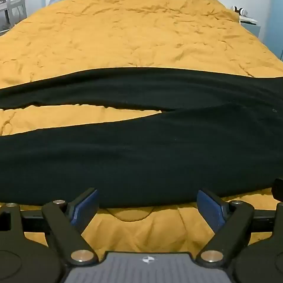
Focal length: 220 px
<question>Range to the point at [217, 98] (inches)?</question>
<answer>Maybe 19.8 in.</answer>
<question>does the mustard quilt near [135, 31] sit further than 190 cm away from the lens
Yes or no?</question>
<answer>no</answer>
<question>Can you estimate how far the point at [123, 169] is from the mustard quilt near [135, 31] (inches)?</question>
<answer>roughly 34.8 in</answer>
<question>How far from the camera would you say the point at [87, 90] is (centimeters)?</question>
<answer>Around 55.2 cm.</answer>
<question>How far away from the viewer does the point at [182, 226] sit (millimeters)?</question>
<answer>It's roughly 268 mm from the lens.</answer>
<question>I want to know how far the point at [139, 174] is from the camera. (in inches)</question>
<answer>It's roughly 12.2 in from the lens.</answer>
